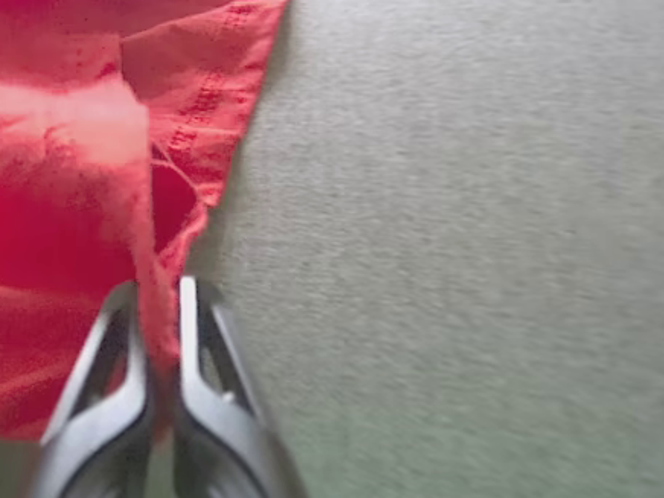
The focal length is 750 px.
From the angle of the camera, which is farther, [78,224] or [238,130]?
[238,130]

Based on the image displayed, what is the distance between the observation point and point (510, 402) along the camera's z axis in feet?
0.519

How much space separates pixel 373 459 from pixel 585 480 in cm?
3.7

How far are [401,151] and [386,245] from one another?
0.114 feet

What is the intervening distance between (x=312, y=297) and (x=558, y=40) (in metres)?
0.128

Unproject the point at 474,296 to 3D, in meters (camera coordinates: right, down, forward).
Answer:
(0.030, 0.010, 0.176)

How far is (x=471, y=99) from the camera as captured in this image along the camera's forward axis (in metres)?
0.224

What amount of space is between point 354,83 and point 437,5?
57 mm

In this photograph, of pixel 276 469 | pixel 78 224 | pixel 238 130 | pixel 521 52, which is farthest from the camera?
pixel 521 52

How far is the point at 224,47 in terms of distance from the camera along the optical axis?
23.2 cm

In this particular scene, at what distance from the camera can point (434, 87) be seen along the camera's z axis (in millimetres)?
228

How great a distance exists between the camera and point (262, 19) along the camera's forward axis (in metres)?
0.241

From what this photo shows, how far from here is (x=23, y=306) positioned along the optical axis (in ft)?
0.438

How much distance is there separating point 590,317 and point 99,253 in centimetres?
10.3

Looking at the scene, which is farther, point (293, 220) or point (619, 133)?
point (619, 133)

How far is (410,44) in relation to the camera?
24.5 cm

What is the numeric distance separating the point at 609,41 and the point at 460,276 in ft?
0.363

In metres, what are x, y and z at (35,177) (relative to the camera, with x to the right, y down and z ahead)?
(-0.059, -0.015, 0.144)

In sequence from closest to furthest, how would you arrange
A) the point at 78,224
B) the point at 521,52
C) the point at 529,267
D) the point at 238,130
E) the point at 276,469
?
1. the point at 276,469
2. the point at 78,224
3. the point at 529,267
4. the point at 238,130
5. the point at 521,52

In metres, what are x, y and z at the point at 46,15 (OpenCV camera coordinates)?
(-0.086, -0.071, 0.216)

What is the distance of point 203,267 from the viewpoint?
0.178 m

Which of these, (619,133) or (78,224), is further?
(619,133)

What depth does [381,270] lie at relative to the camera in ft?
0.588
